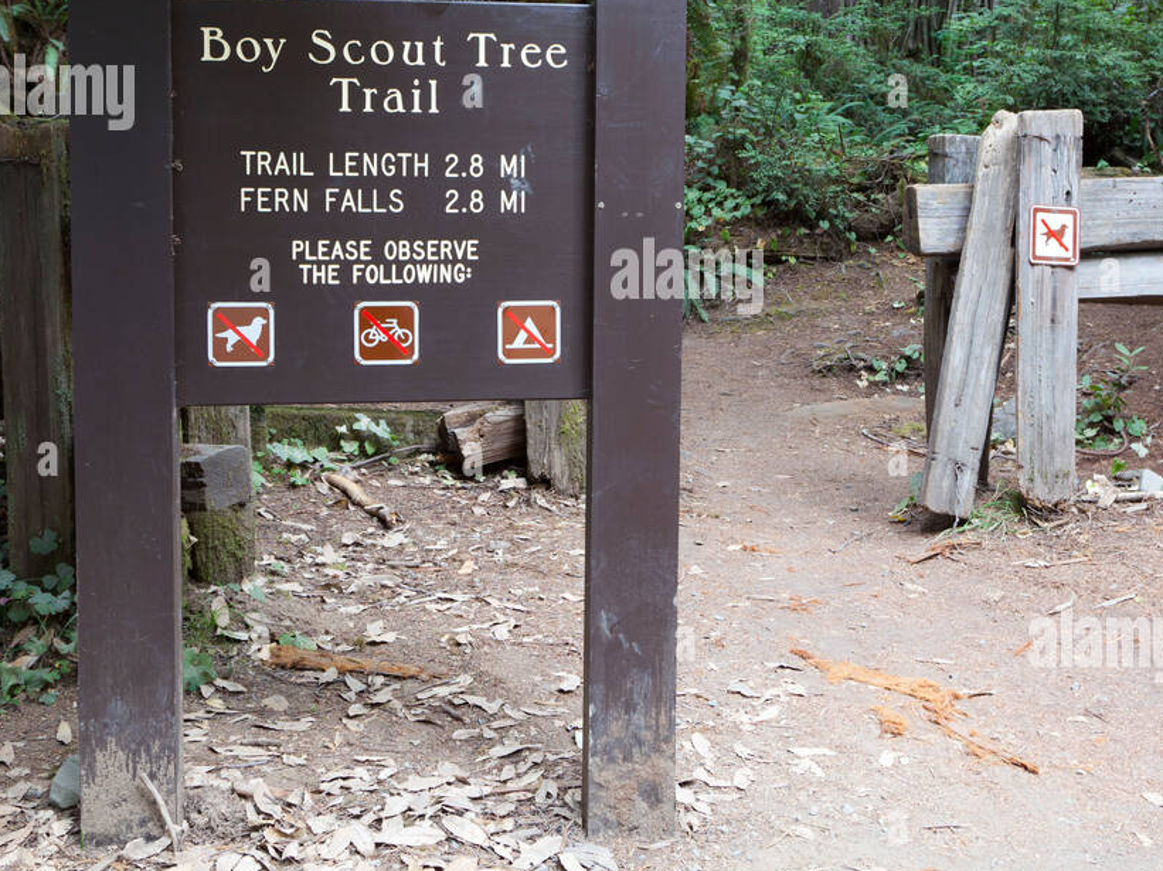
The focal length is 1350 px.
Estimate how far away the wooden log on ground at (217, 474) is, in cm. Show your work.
Edge pixels: (180, 479), (252, 479)
Physical size ≈ 26.0 cm
Size in the image = 252 - 180 = 72 px
Depth = focal length · physical size / size in the image = 1350 · 26.0 / 72 = 487.5 cm
